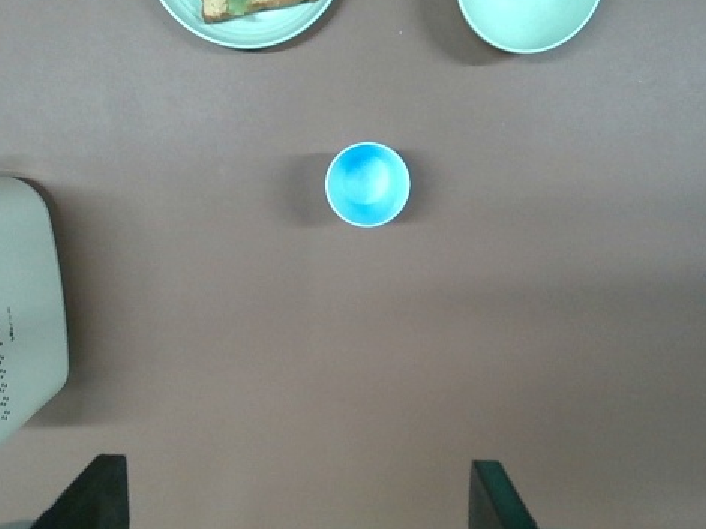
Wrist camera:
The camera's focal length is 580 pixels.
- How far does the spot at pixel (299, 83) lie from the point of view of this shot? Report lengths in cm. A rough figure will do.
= 60
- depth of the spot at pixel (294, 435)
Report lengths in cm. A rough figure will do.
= 68
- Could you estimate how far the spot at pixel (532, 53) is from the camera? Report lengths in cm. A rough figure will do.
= 54
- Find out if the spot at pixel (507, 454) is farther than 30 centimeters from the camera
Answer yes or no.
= Yes
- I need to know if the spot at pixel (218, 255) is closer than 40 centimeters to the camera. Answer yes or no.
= No
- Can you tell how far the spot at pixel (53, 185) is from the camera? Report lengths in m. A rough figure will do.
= 0.61
